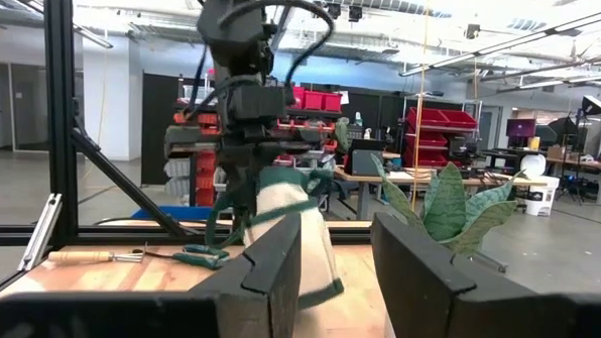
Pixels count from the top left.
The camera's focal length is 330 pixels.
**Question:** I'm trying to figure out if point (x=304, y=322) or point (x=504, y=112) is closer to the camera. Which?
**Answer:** Closer: point (x=304, y=322)

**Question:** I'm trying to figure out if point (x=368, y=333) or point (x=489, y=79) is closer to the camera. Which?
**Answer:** Closer: point (x=368, y=333)

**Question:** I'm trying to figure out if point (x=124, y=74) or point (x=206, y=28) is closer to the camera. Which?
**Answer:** Closer: point (x=206, y=28)

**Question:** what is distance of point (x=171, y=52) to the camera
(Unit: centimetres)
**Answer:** Approximately 538 cm.

